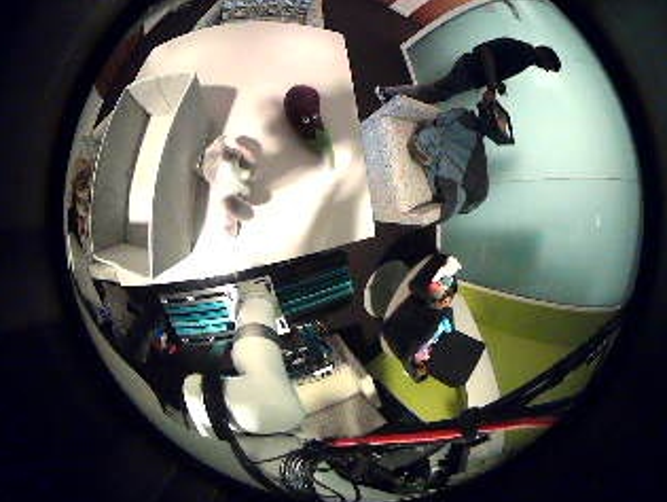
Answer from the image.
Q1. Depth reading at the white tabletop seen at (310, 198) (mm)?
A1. 378

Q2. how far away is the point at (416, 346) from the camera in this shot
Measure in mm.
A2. 681

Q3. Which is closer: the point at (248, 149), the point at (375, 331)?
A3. point at (248, 149)

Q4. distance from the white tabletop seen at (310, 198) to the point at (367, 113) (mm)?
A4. 1477

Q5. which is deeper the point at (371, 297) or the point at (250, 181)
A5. point at (371, 297)

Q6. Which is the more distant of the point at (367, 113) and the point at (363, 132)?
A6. point at (367, 113)

